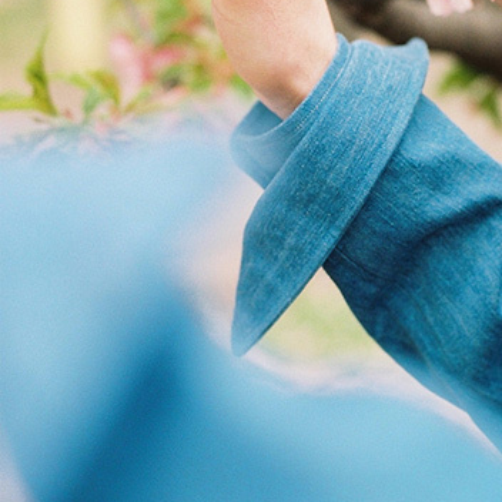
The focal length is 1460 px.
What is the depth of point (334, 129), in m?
0.61
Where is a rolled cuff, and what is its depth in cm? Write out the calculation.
Pixel: (318, 171)
Edges: (233, 345), (412, 40)
Size in pixels = sqrt((412 - 233)**2 + (345 - 40)**2) = 354 px
True size ~ 15.0 cm
Distance = focal length * true size / size in pixels = 1460 * 15.0 / 354 = 61.9 cm
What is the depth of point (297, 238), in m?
0.62
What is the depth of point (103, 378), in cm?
61.2
